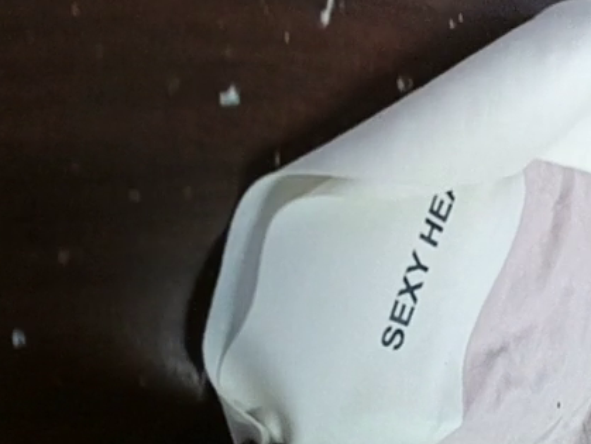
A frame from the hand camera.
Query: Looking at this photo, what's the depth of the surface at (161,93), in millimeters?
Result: roughly 79 mm
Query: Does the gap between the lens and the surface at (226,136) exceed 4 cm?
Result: yes
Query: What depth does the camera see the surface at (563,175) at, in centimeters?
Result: roughly 15.0 cm
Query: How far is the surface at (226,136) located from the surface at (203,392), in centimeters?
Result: roughly 5.0 cm
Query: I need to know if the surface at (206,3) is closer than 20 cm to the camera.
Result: yes
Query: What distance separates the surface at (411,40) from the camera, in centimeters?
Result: roughly 10.8 cm
